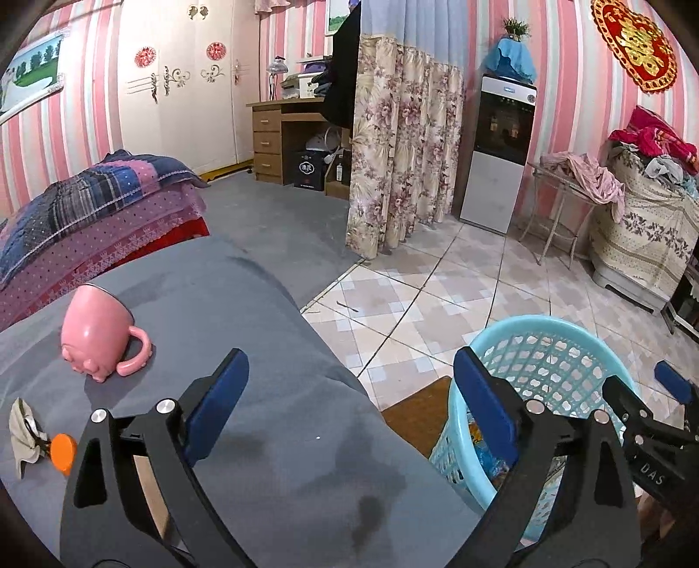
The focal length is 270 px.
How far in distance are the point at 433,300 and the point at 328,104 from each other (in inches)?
51.17

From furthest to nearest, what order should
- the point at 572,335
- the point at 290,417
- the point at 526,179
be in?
the point at 526,179 > the point at 572,335 > the point at 290,417

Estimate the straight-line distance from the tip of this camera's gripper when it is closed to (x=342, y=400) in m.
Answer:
0.085

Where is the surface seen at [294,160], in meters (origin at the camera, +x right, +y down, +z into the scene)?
(-0.452, -0.962, 2.036)

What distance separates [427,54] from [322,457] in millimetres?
1302

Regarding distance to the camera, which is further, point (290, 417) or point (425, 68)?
point (425, 68)

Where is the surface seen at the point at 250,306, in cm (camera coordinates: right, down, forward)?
(-10.2, 2.9, 26.5)

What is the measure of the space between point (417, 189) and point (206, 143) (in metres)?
2.162

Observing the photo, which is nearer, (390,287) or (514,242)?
(390,287)

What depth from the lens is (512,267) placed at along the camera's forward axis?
1.269 meters

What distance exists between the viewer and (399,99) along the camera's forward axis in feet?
2.726

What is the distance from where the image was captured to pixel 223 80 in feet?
6.340

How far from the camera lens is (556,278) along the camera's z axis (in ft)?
3.960

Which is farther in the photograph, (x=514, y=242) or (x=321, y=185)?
(x=321, y=185)

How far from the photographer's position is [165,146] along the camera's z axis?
1.796 m

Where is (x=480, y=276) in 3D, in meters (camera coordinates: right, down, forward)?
(0.628, -0.009, 1.188)

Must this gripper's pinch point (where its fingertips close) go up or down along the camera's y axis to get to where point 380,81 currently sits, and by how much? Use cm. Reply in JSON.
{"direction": "up", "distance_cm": 69.9}

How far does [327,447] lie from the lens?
0.159m

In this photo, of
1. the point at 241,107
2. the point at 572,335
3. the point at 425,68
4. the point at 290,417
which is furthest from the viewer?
the point at 241,107

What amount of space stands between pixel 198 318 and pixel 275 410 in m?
0.132

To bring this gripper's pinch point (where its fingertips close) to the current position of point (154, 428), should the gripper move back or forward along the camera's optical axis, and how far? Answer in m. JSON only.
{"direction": "back", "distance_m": 0.078}

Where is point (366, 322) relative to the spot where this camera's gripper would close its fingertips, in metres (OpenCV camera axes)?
(0.061, 0.119, 0.807)

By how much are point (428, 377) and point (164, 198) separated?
119.9 centimetres

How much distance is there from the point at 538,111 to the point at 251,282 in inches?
80.50

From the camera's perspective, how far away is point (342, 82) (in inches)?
48.92

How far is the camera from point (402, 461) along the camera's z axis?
15.4 centimetres

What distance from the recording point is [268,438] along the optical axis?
0.159m
